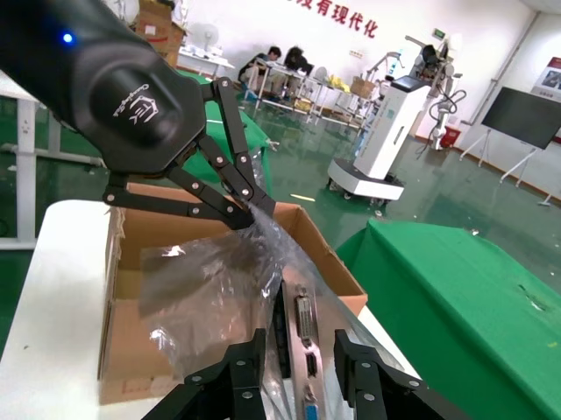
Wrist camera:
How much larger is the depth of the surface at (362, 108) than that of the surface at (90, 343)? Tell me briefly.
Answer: About 5.12 meters.
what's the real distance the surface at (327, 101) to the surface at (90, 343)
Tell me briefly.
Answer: About 5.67 meters apart.
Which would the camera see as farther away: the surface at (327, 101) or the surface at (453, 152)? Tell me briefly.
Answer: Looks like the surface at (453, 152).
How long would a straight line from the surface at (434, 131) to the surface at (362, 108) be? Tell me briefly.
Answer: Close to 2.60 meters.
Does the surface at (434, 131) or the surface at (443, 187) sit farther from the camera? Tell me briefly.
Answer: The surface at (443, 187), I'd say.
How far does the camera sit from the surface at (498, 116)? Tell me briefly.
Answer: 6.50 meters, roughly.
